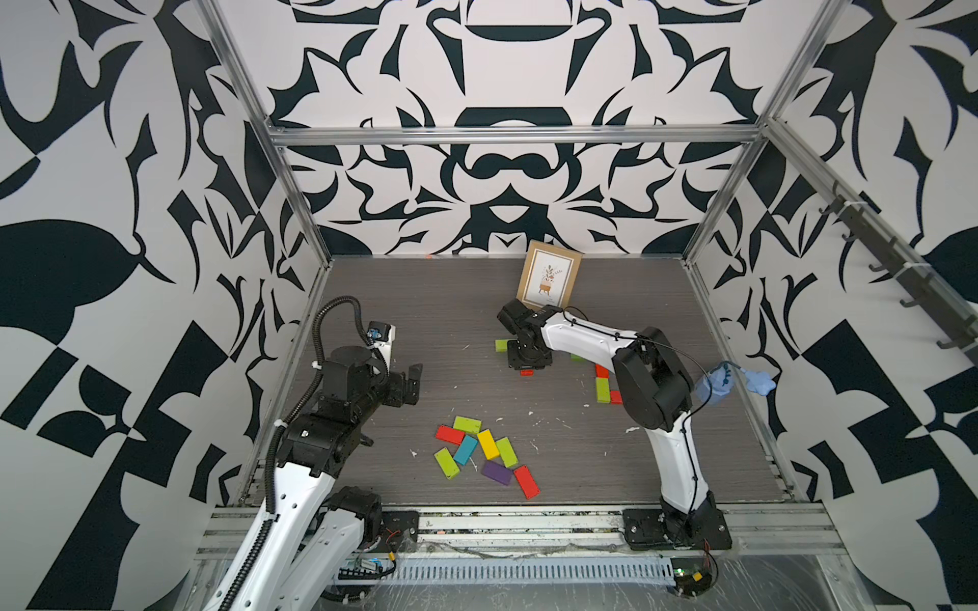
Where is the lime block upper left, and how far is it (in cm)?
(474, 425), 88.0 cm
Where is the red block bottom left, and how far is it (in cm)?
(528, 485), 80.8 cm
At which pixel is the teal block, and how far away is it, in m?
(467, 447), 0.853 m
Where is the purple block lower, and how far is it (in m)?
(491, 470), 0.831 m
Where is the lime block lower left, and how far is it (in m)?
(445, 459), 0.836 m
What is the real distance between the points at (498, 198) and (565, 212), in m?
0.209
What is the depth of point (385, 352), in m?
0.657
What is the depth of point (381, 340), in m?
0.637
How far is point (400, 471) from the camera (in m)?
0.840
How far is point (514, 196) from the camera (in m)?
1.105
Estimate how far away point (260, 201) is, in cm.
94.1
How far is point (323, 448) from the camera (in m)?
0.487
